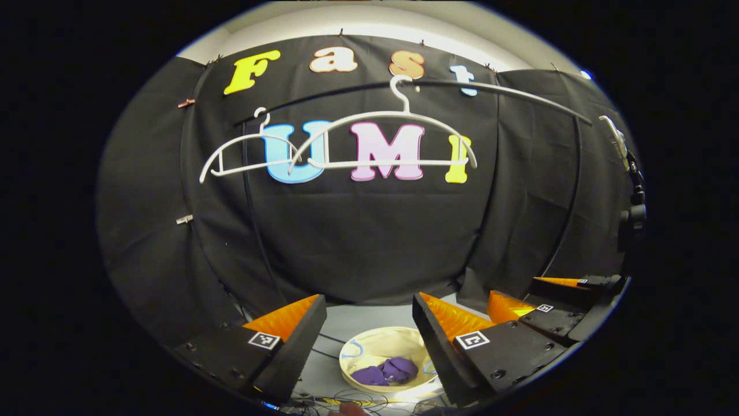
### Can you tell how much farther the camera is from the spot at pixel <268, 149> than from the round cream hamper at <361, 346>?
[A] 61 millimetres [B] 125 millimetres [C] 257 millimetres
[B]

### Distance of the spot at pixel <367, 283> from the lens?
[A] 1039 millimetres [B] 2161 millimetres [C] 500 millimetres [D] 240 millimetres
[A]

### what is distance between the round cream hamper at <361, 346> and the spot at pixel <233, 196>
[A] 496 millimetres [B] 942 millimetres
[B]

